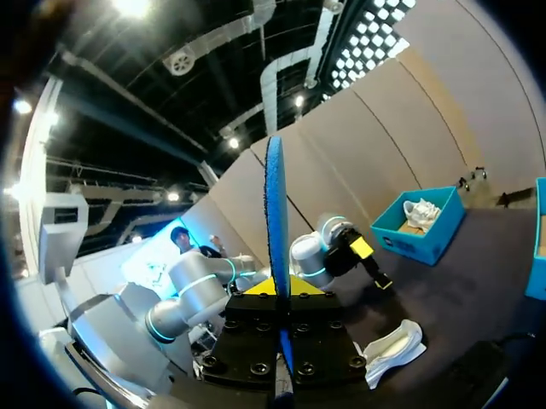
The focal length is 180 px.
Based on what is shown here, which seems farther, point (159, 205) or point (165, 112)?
point (159, 205)

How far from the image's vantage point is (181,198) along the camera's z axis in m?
5.564

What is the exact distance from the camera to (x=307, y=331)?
6.8cm

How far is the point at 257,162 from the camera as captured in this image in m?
1.744

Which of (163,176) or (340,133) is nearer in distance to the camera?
(340,133)

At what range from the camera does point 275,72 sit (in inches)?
150.53

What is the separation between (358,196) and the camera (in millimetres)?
1984

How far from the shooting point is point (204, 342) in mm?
1641

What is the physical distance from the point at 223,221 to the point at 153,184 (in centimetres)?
471.8

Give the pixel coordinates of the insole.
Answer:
[276,214]

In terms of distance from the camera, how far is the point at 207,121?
15.211 feet

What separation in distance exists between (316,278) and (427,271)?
1.378 feet

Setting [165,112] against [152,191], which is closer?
[165,112]

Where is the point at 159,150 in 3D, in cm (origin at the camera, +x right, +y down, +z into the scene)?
(-362.7, -171.5, 407.7)

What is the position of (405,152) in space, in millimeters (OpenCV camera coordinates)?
(1427, -671, 1706)

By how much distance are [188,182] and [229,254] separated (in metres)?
4.758

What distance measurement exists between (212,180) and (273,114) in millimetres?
2993

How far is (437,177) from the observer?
1.601m
